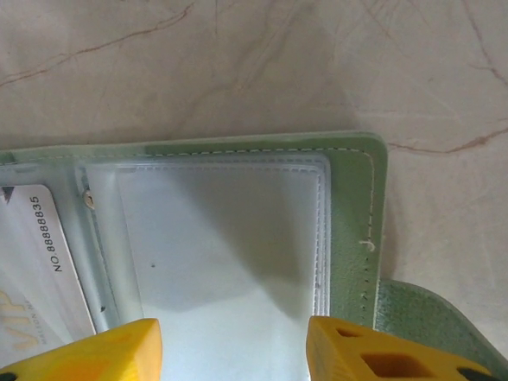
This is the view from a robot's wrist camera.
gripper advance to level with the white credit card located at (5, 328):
21 millimetres
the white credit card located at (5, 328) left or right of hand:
left
